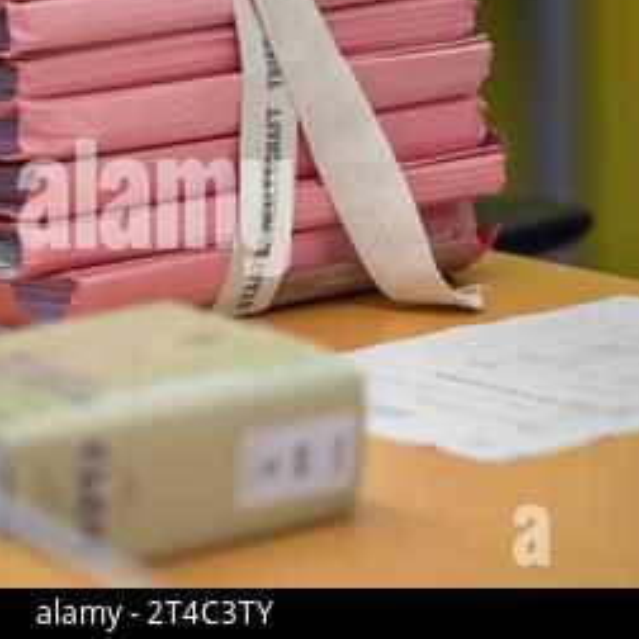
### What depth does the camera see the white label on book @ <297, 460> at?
160.6 centimeters

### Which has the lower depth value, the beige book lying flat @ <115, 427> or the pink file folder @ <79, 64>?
the beige book lying flat

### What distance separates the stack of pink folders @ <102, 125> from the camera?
193.7 centimeters

